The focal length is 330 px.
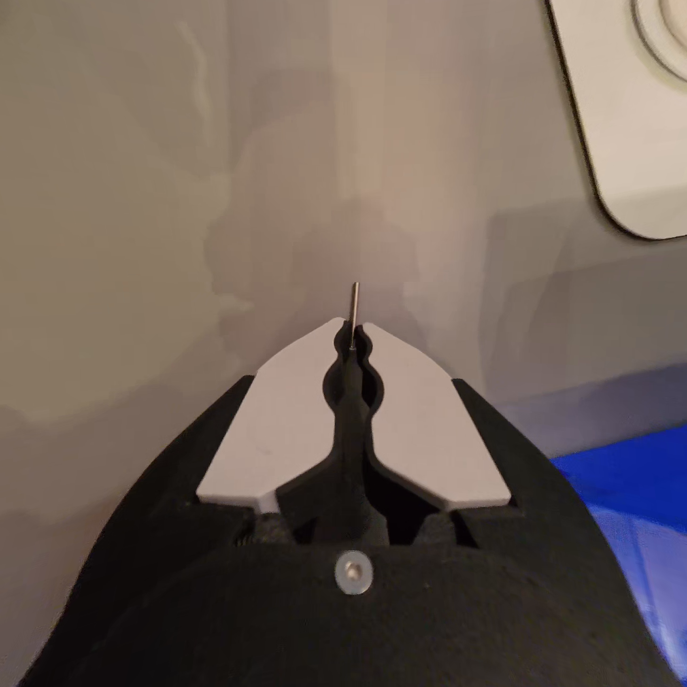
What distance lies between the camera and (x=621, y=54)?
165 millimetres

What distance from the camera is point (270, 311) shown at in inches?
5.82

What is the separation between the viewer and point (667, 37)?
6.37 inches

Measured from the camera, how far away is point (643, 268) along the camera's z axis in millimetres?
160

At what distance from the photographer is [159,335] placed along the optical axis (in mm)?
144

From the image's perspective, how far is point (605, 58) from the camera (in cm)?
16.5

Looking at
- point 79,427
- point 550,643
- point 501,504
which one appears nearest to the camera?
point 550,643

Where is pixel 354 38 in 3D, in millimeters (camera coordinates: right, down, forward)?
(6, -149, 161)

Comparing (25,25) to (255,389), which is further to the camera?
(25,25)

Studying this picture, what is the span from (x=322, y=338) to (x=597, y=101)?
189 millimetres

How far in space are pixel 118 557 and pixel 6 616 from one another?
138 millimetres

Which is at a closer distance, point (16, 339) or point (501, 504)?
point (501, 504)

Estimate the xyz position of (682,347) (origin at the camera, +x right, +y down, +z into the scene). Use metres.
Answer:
(0.170, 0.002, 0.158)

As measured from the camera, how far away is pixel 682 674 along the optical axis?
14.1cm

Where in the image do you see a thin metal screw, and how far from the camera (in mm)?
[354, 304], 148 mm

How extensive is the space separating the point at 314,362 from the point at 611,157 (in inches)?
7.28

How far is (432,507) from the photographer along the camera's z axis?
64mm

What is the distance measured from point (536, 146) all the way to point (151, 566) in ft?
0.71
